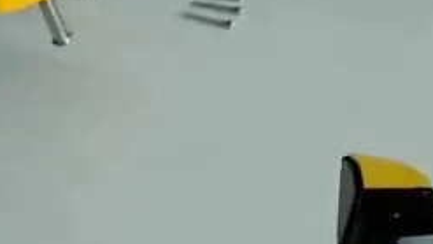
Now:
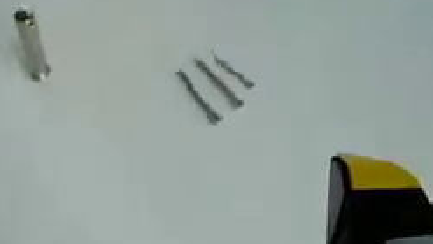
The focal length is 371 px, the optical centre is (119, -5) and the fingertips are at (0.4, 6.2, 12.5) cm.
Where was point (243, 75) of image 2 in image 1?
out of view
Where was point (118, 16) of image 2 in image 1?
[118, 7]
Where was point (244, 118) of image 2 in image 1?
[246, 22]
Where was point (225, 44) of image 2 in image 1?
out of view
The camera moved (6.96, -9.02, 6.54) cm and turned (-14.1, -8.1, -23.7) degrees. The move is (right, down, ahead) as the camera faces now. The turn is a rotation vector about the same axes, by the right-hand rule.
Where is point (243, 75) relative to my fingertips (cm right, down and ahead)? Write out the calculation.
Same point in image 1: out of view, so can't triangulate
Depth by eye ≈ 27.3 cm
Right of the camera ≈ 9.6 cm
Down from the camera ≈ 6.2 cm
Offset = (right, down, depth) − fingertips = (9.6, 6.2, 27.3) − (0.4, 6.2, 12.5) = (9.2, 0.0, 14.8) cm
Between the fingers? no
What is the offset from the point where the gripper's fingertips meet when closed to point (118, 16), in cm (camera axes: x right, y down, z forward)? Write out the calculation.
Same point in image 1: (118, 7)
Lens distortion: small
Corrected for the turn = (118, 7) rotated by (14.1, 8.1, 23.7) degrees = (184, -74)
Shift in y = -74 − 16 = -90 px
Pixels from centre = -74 − (-5) = -69 px
Depth = (focal length × move down − pixels from centre × move ahead) ÷ shift = (371 × (-9.02) − (-69) × 6.54) ÷ (-90) = (-3346.42 − (-451.26)) ÷ (-90) = -2895.16 ÷ (-90) = 32.2 cm
Right of the camera = (x − centre x) × depth ÷ focal length = (118 − 119) × 32.2 ÷ 371 = -0.1 cm
Down from the camera = (y − centre y) × depth ÷ focal length = (16 − (-5)) × 32.2 ÷ 371 = 1.8 cm
Offset = (right, down, depth) − fingertips = (-0.1, 1.8, 32.2) − (0.4, 6.2, 12.5) = (-0.5, -4.4, 19.7) cm
Between the fingers? no
